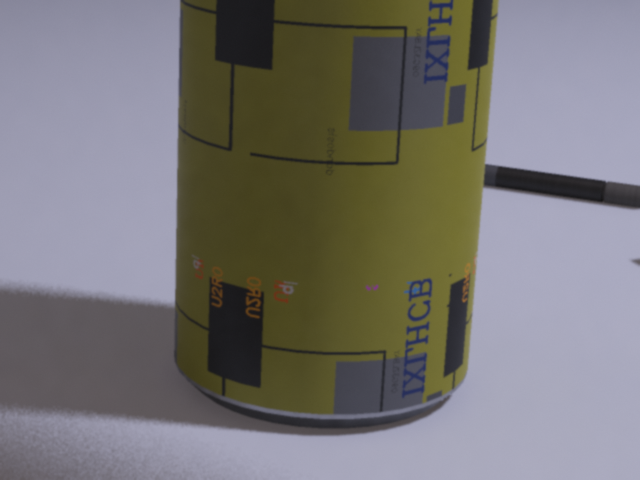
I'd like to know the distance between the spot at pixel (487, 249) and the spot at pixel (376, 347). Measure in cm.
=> Approximately 13.9 cm.
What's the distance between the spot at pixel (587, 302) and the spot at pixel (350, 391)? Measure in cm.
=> roughly 11.2 cm
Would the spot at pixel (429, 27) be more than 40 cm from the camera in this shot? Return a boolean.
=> False
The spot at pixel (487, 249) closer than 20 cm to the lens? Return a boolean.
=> False
